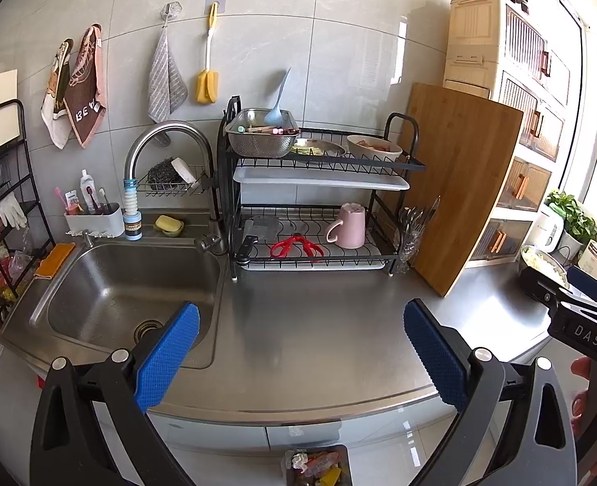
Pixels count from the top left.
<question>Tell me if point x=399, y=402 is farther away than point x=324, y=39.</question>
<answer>no</answer>
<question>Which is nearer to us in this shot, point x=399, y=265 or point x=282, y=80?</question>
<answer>point x=282, y=80</answer>
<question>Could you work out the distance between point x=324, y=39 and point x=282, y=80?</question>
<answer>6.4 in</answer>
